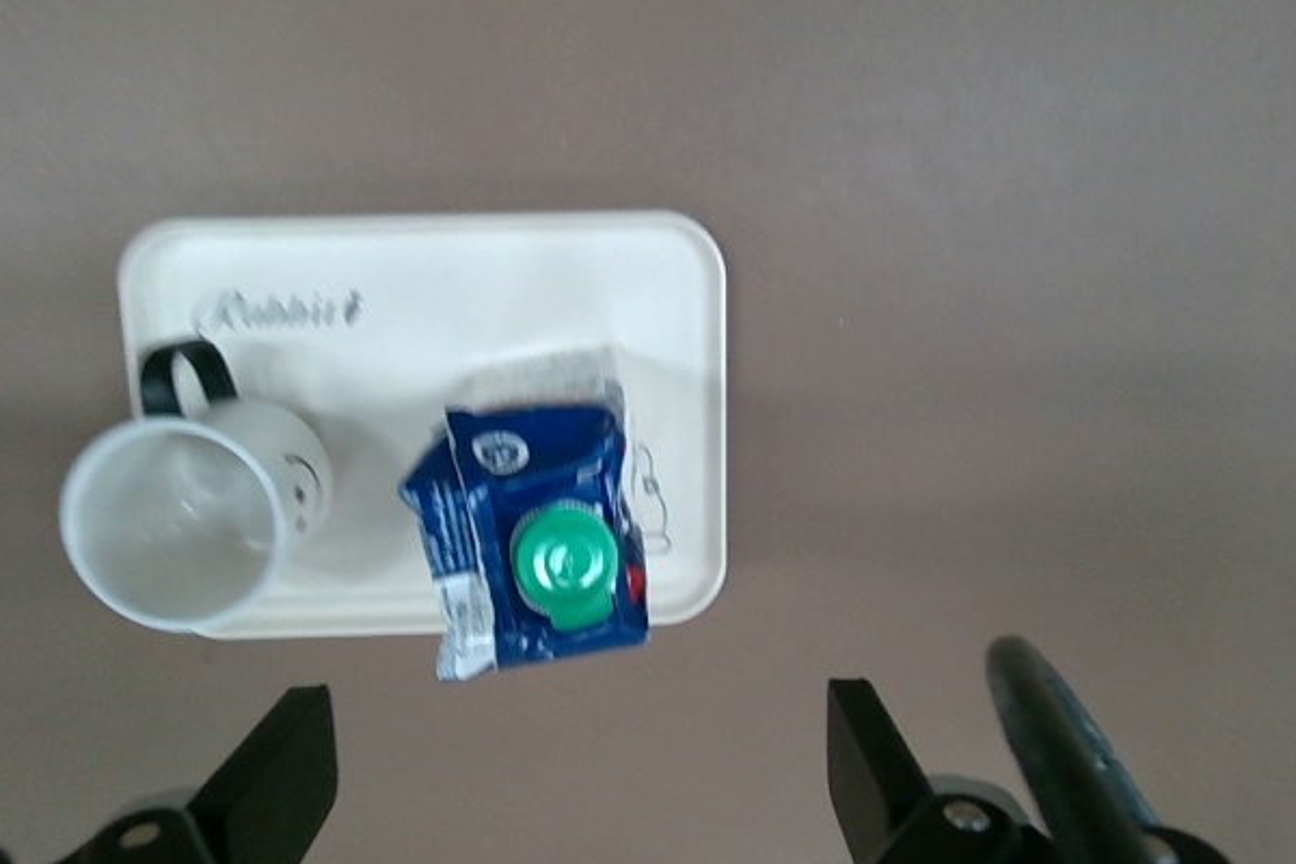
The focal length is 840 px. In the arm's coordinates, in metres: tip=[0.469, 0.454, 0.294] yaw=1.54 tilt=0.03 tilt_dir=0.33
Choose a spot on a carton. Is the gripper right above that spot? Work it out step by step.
Carton: at (534, 543)
Going straight down, the gripper lands at: (594, 545)
Offset right in the picture ~ -0.018 m
Offset up in the picture ~ 0.000 m
Picture right, in the arm's axes = (cos(yaw), sin(yaw)) = (cos(1.54), sin(1.54)) = (0.031, 1.000)
Picture up, in the arm's axes = (-sin(yaw), cos(yaw)) = (-1.000, 0.031)
Move = offset right * picture right + offset up * picture up = -0.018 * (0.031, 1.000) + 0.000 * (-1.000, 0.031) = (-0.001, -0.018) m
Target = tip + move = (0.469, 0.454) + (-0.001, -0.018) = (0.468, 0.436) m
Length of the move = sqrt((-0.001)**2 + (-0.018)**2) = 0.018 m
Lined up (within 0.02 m)? 0.018 < 0.02, so yes
